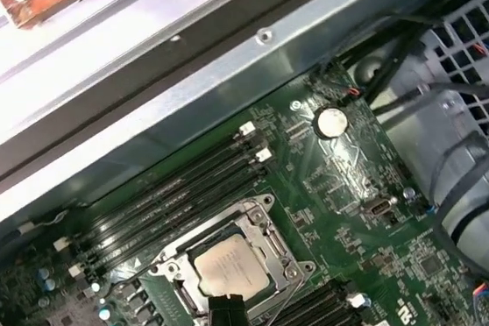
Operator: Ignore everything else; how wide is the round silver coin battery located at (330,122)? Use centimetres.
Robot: Probably around 2.3 centimetres.
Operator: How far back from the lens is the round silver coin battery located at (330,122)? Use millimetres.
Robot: Roughly 240 millimetres.
